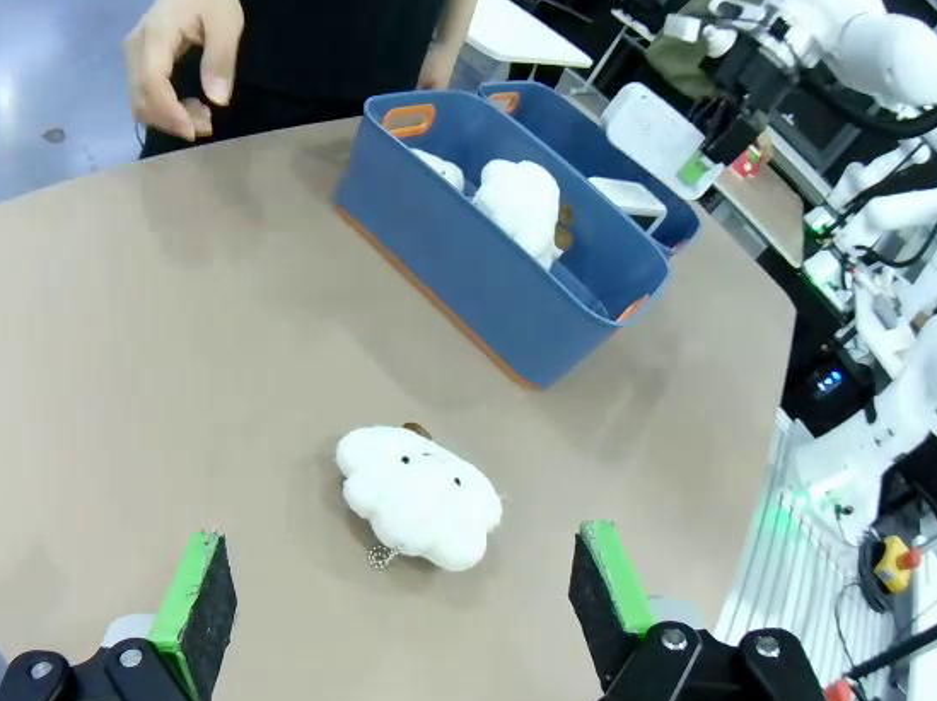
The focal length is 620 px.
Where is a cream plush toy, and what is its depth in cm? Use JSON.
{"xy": [419, 495], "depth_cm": 32.6}
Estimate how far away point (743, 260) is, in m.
0.974
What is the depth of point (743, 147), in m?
0.545
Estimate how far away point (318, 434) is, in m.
0.381
